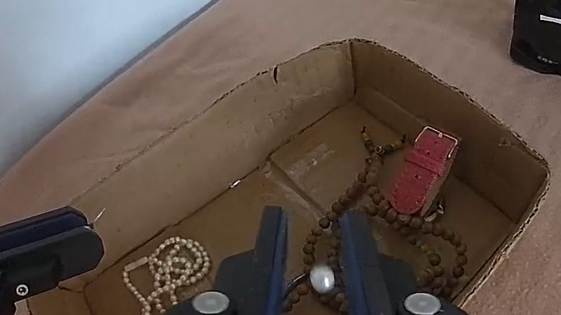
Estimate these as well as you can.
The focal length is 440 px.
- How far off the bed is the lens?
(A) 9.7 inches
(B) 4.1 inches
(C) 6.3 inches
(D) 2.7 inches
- (A) 9.7 inches
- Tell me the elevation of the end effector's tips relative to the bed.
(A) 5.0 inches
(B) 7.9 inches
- (A) 5.0 inches
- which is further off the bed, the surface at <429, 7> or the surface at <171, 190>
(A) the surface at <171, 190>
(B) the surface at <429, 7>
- (A) the surface at <171, 190>
